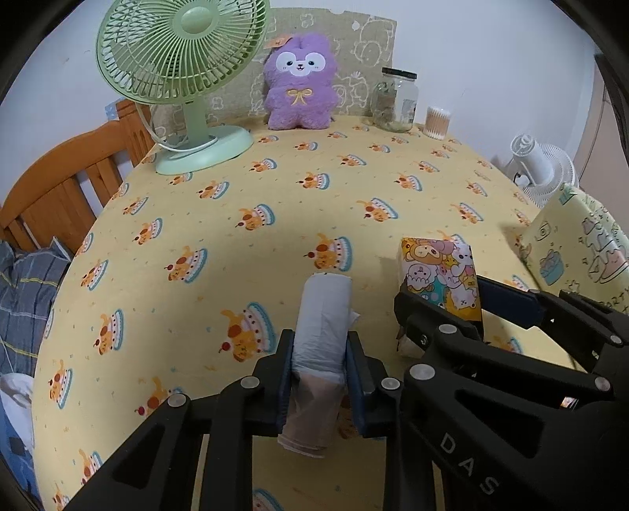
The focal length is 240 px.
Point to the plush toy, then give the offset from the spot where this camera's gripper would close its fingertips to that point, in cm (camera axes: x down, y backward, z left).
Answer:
[298,83], offset (-37.4, -19.8, 3.2)

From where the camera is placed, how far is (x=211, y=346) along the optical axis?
135 millimetres

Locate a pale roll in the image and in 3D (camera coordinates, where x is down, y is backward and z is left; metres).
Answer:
(322, 326), at (0.024, -0.110, -0.002)

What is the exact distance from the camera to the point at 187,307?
0.497 ft

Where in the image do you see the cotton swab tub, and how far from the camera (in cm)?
(437, 122), 40.4 cm

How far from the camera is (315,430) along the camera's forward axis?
0.09 meters

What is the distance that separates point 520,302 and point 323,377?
10.9 centimetres

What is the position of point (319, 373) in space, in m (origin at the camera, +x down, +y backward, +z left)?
(0.041, -0.095, -0.001)

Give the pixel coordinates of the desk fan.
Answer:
(181, 78)

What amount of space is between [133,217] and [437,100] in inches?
27.65

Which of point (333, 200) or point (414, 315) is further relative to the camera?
point (333, 200)

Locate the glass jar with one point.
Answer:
(395, 100)

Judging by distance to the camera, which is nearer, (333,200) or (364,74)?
(333,200)

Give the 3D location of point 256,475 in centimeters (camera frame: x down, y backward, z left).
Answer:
(10.2, -8.9, 3.1)

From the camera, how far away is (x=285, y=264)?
0.18 metres

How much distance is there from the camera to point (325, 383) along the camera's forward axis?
93 millimetres

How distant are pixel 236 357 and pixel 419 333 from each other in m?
0.10

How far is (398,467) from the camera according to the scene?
4.4cm

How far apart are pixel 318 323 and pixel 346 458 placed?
0.243 feet

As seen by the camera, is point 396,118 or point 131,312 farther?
point 396,118

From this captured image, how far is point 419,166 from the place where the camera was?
307 millimetres

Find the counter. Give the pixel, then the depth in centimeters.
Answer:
[275, 220], 21.2 centimeters

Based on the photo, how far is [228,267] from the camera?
0.18 metres
